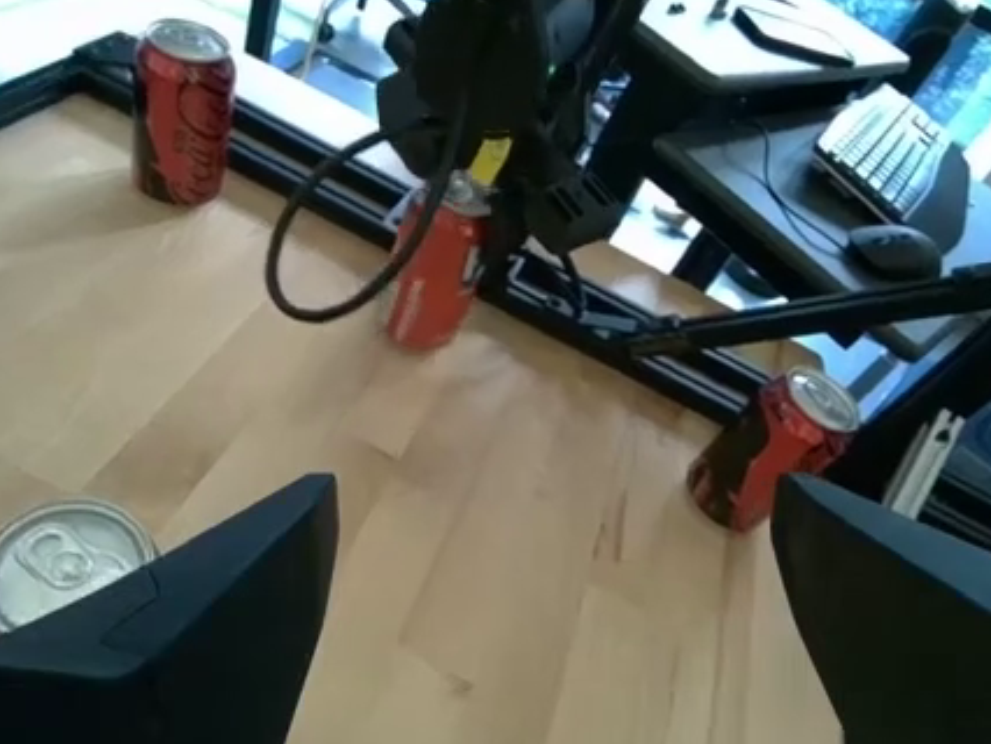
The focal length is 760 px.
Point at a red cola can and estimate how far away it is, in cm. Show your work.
Position in the image: (789, 435)
Edge pixels: (707, 514), (837, 384)
Size in the image = √((837 − 707)² + (514 − 384)²) = 184 px
Physical size ≈ 12.8 cm
Depth = focal length × physical size / size in the image = 760 × 12.8 / 184 = 52.9 cm
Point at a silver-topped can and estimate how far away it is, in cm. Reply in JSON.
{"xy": [70, 547], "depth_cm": 26.0}
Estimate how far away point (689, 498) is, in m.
0.57
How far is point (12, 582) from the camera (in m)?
0.25
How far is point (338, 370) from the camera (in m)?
0.53
